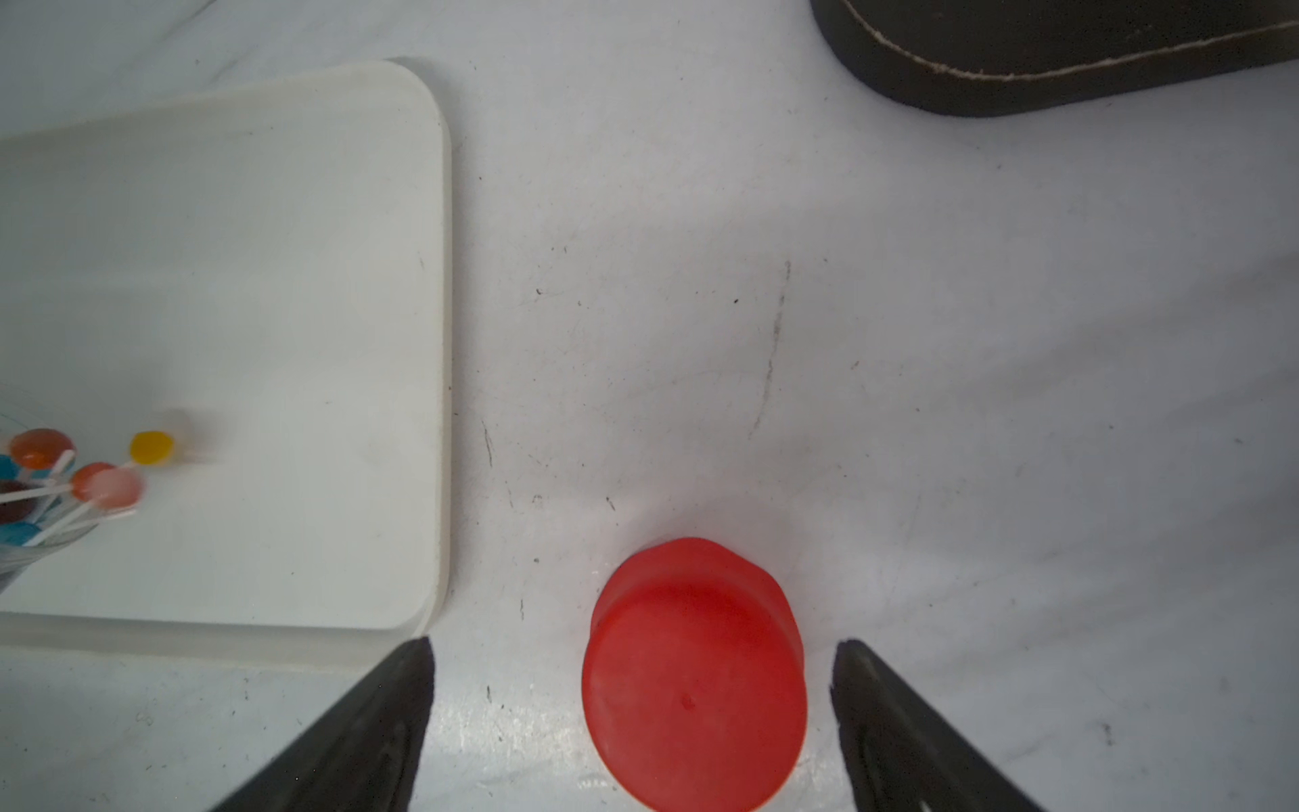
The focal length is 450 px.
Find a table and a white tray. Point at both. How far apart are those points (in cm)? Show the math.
Table: at (915, 353), depth ≈ 15.2 cm
White tray: at (282, 211), depth ≈ 19.6 cm
Offset across the image ≈ 25.3 cm
Depth offset = 19.6 - 15.2 = 4.4 cm
Straight-line distance = sqrt(offset across the image^2 + depth offset^2) = sqrt(25.3^2 + 4.4^2) = 25.7 cm
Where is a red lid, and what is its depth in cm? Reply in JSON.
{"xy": [691, 674], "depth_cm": 12.7}
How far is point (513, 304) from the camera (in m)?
0.177
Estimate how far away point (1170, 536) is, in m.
0.136
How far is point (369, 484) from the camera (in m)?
0.180
